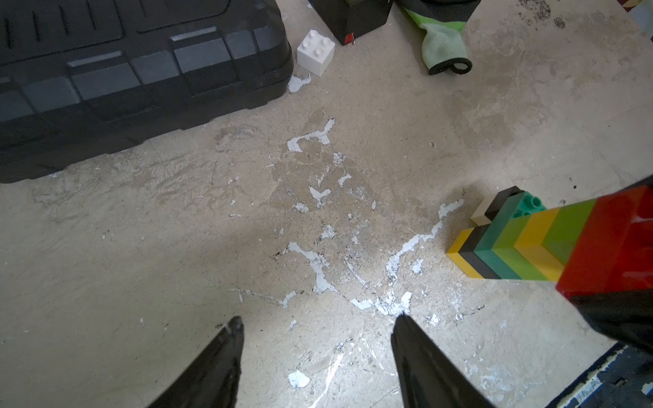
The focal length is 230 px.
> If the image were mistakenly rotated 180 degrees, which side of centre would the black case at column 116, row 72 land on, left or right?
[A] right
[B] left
[A] right
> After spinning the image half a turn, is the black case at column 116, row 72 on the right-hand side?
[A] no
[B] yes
[B] yes
